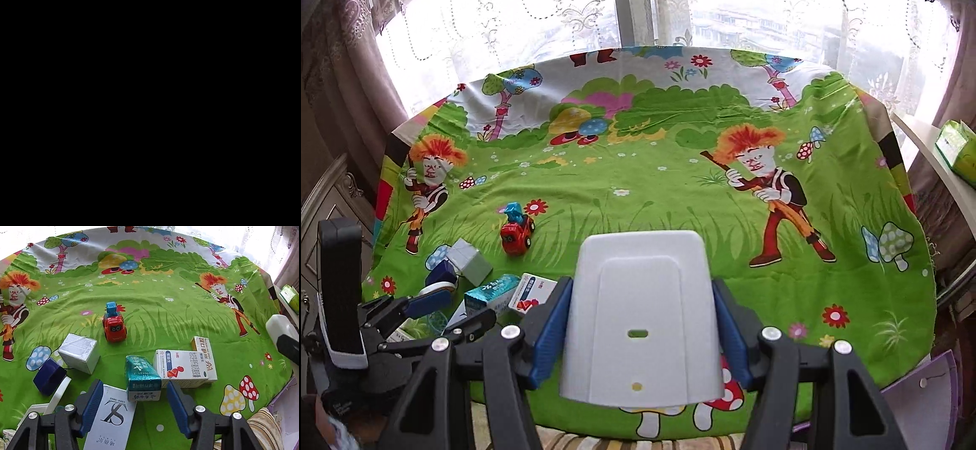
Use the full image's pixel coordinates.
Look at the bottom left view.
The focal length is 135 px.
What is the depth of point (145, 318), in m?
0.248
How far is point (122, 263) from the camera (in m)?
0.356
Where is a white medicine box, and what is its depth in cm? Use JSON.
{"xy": [182, 368], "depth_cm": 15.2}
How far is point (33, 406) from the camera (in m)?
0.121
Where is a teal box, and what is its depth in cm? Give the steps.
Position in the image: (142, 377)
Edges: (126, 378), (160, 377)
Size in pixels = sqrt((160 - 126)**2 + (378 - 377)**2) = 34 px
True size ~ 3.1 cm
Distance = focal length * true size / size in pixels = 135 * 3.1 / 34 = 12.3 cm
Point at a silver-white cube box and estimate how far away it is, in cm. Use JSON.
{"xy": [79, 353], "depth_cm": 15.5}
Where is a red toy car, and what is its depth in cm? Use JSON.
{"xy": [114, 327], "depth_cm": 19.5}
